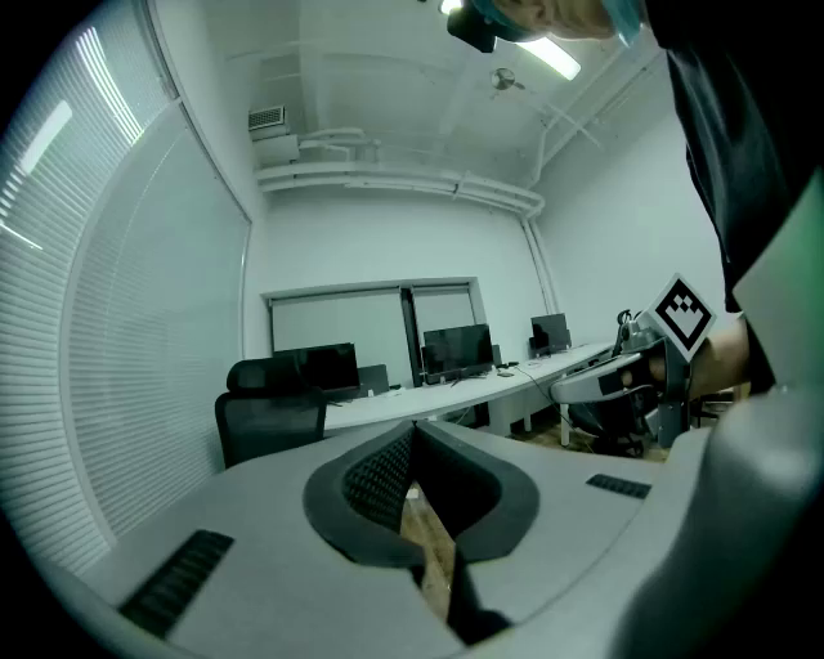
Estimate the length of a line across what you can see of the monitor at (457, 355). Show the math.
Real size ≈ 40.5 cm
Edge pixels: (454, 329), (460, 372)
Size in pixels = √((460 − 454)² + (372 − 329)²) = 43 px
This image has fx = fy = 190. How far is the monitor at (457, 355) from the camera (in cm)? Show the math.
Distance = focal length × real size ÷ size in pixels = 190 × 40.5 ÷ 43 = 179.0 cm
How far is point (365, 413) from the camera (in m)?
1.180
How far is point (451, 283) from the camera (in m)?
2.340
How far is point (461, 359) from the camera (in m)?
1.732
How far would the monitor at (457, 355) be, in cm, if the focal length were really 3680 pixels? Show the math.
Distance = focal length × real size ÷ size in pixels = 3680 × 40.5 ÷ 43 = 3466.0 cm
